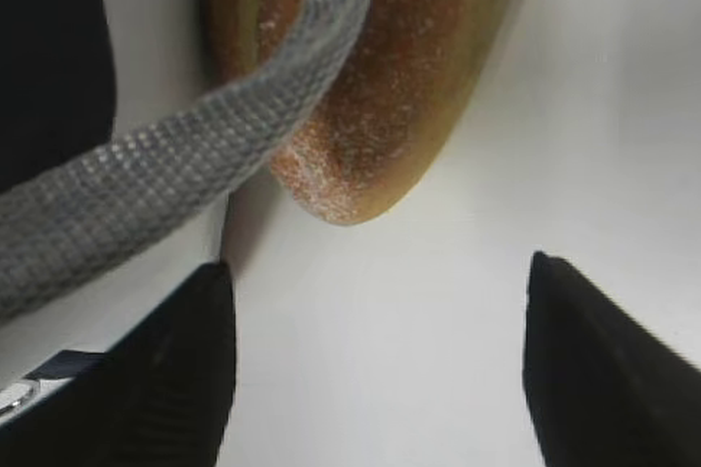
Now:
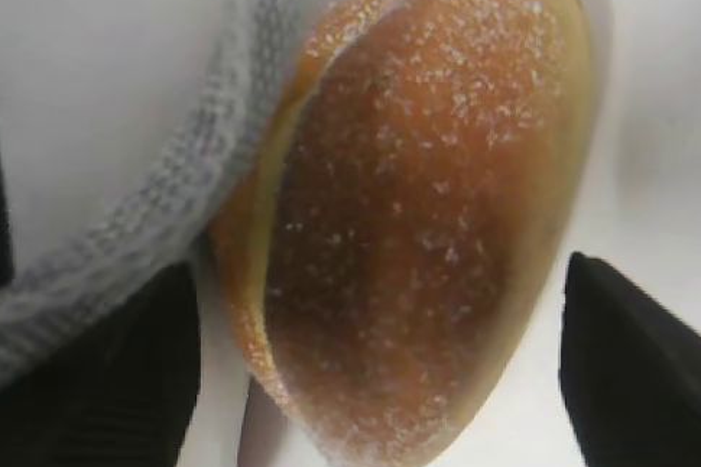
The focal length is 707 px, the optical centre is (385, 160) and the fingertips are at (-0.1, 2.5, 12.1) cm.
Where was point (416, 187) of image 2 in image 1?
out of view
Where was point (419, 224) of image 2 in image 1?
out of view
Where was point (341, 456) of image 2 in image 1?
[322, 173]
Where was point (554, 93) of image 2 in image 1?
out of view
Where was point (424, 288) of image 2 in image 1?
[396, 2]
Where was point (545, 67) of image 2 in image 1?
out of view
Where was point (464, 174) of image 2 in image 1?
out of view
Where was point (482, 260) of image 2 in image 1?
out of view
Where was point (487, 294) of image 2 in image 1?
[446, 15]
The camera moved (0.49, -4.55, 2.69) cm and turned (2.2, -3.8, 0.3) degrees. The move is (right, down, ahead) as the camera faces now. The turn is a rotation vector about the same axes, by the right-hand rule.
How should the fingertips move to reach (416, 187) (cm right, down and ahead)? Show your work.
In image 1: out of view, so can't triangulate
Depth ≈ 11.0 cm
Right of the camera = (x − centre x) × depth ÷ focal length = (416 − 385) × 11.0 ÷ 707 = 0.5 cm
Down from the camera = (y − centre y) × depth ÷ focal length = (187 − 160) × 11.0 ÷ 707 = 0.4 cm
Offset = (right, down, depth) − fingertips = (0.5, 0.4, 11.0) − (-0.1, 2.5, 12.1) = (0.6, -2.1, -1.1) cm
Between the fingers? no
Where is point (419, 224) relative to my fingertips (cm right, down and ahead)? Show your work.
In image 1: out of view, so can't triangulate
Depth ≈ 10.9 cm
Right of the camera = (x − centre x) × depth ÷ focal length = (419 − 385) × 10.9 ÷ 707 = 0.5 cm
Down from the camera = (y − centre y) × depth ÷ focal length = (224 − 160) × 10.9 ÷ 707 = 1.0 cm
Offset = (right, down, depth) − fingertips = (0.5, 1.0, 10.9) − (-0.1, 2.5, 12.1) = (0.6, -1.5, -1.2) cm
Between the fingers? no
